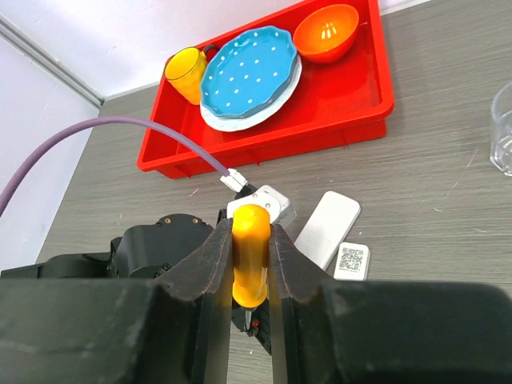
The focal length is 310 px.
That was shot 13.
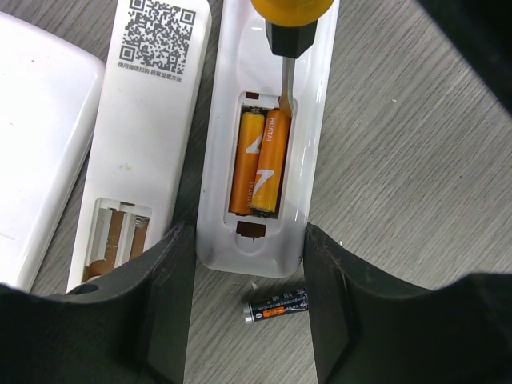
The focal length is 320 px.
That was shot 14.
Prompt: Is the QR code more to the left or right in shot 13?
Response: Right.

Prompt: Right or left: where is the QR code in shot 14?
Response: Left.

